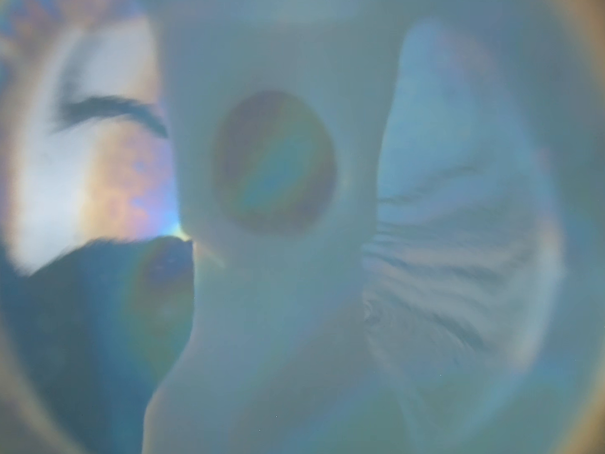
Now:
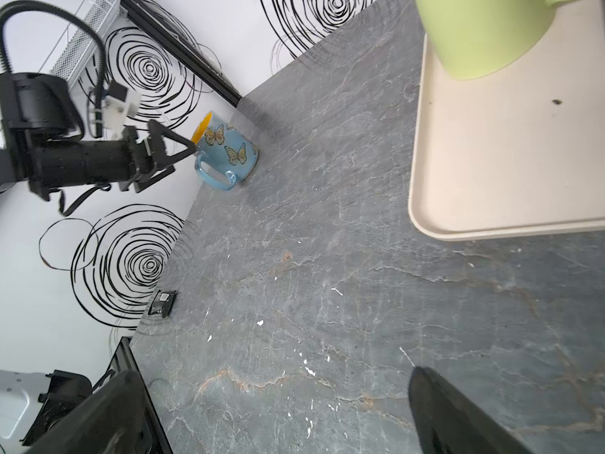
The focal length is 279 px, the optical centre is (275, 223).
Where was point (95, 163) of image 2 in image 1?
moved
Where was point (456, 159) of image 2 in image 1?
out of view
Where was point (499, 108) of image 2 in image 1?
out of view
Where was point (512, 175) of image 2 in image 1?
out of view
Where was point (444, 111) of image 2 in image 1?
out of view
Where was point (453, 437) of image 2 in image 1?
on the gripper
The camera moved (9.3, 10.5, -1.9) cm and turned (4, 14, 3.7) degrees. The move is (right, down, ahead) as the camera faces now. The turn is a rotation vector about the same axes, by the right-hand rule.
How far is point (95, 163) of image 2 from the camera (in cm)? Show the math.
Same point in image 1: it moved, so can't triangulate
Estimated depth: about 37.7 cm
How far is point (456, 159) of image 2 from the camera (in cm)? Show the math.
Same point in image 1: out of view, so can't triangulate
Estimated depth: about 23.7 cm
